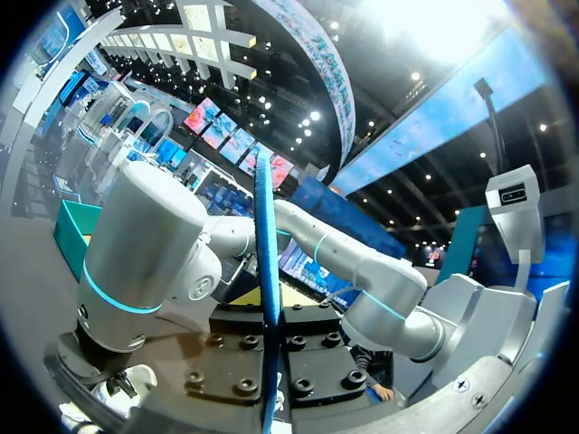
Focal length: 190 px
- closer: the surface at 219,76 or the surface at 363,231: the surface at 363,231
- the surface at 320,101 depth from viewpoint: 12.8 feet
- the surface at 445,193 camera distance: 13.3 feet
